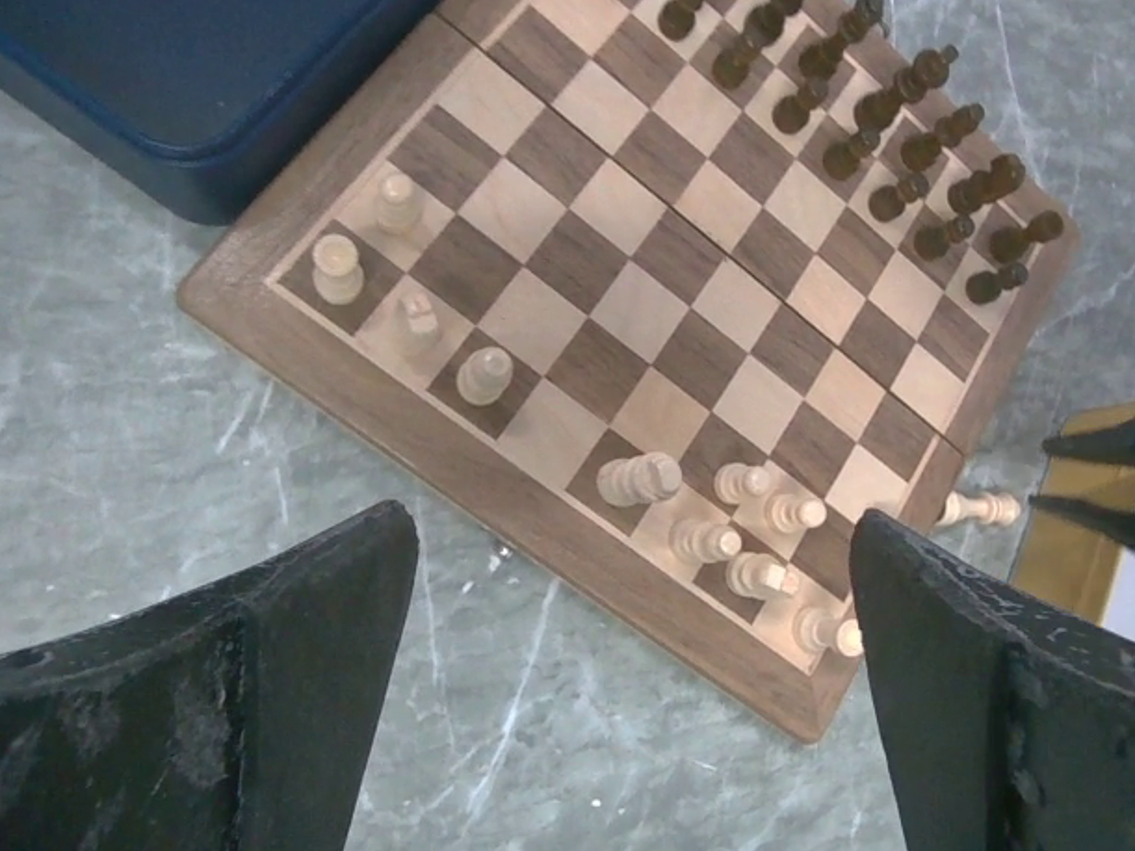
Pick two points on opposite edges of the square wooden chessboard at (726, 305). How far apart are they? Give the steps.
Actual size ~ 28.7 cm
Endpoints: (385, 63), (959, 471)
Size in the image = sqrt((959 - 385)**2 + (471 - 63)**2) = 704 px
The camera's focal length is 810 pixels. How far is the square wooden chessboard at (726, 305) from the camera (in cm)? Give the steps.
Distance from the camera = focal length * actual size / size in the image = 810 * 28.7 / 704 = 33.0 cm
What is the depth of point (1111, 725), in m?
0.06
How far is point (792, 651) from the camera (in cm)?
32.1
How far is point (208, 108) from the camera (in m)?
0.29
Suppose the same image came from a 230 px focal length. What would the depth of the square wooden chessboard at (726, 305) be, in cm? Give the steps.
Distance from the camera = focal length * actual size / size in the image = 230 * 28.7 / 704 = 9.4 cm
